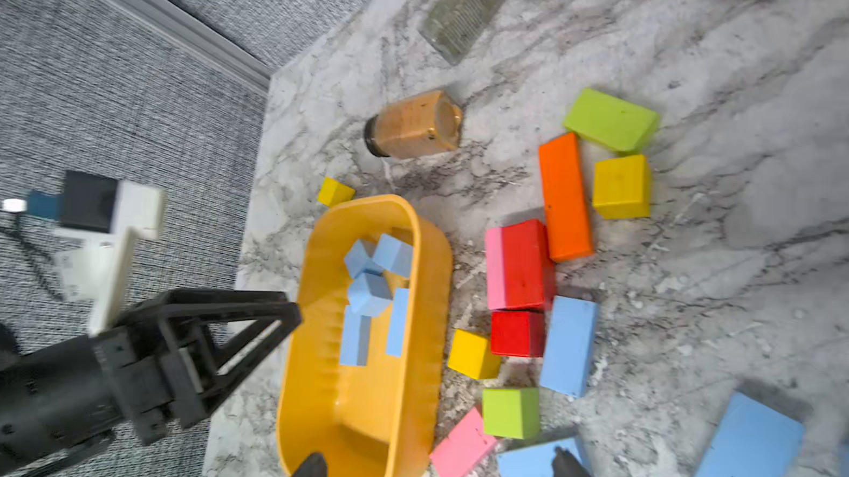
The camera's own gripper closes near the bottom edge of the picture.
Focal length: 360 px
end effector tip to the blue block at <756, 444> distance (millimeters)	186
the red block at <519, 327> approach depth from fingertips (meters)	0.154
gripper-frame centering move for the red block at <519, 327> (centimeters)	5.6 right / 6.4 down
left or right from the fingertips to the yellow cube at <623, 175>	right
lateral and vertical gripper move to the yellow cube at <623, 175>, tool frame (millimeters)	118 right / 34 up
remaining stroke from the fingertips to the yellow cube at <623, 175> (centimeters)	17.5
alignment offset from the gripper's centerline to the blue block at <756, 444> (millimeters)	160 right / 68 down
